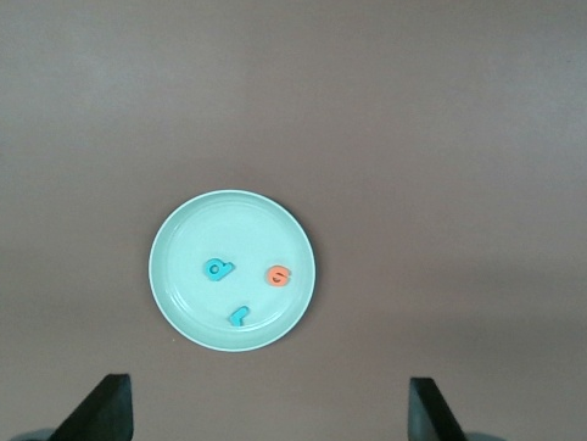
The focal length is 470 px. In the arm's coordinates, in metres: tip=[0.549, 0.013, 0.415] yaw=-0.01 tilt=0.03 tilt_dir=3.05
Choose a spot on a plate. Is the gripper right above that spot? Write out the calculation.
Plate: at (231, 257)
Where the gripper would land: (302, 229)
Gap right in the image ~ -0.088 m
Gap up in the image ~ -0.037 m
Image right, in the arm's axes = (cos(yaw), sin(yaw)) = (cos(-0.01), sin(-0.01)) = (1.000, -0.010)
Image up, in the arm's axes = (-sin(yaw), cos(yaw)) = (0.010, 1.000)
Move = gap right * image right + gap up * image up = -0.088 * (1.000, -0.010) + (-0.037) * (0.010, 1.000) = (-0.088, -0.036) m
New position = tip + move = (0.549, 0.013) + (-0.088, -0.036) = (0.461, -0.023) m
Distance to move = sqrt((-0.088)**2 + (-0.036)**2) = 0.095 m
Lined up (within 0.02 m)? 0.095 >= 0.02, so no
